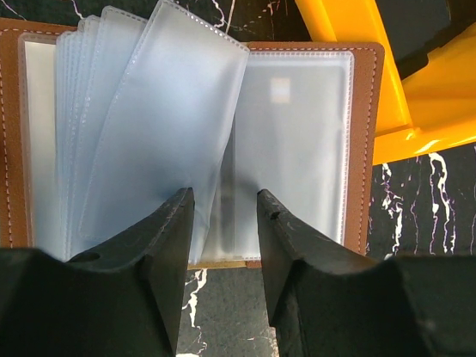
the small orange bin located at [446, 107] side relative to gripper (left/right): right
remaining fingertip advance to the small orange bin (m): 0.04
